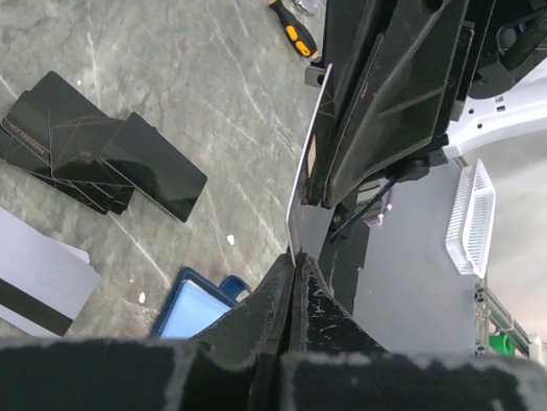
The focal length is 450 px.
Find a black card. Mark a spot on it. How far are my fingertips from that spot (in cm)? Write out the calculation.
Where the fingertips would meet: pixel (298, 266), depth ~ 14.9 cm
Black card: pixel (141, 155), depth ~ 35.8 cm
Ahead = object depth - fingertip depth = 35.8 - 14.9 = 20.9 cm
Right of the fingertips ~ -13.4 cm
Down from the fingertips ~ -6.3 cm
Straight-line distance = sqrt(ahead**2 + right**2 + down**2) = sqrt(20.9**2 + (-13.4)**2 + (-6.3)**2) = 25.6 cm
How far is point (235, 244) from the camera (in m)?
0.431
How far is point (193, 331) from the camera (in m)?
0.364
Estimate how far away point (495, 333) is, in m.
0.936
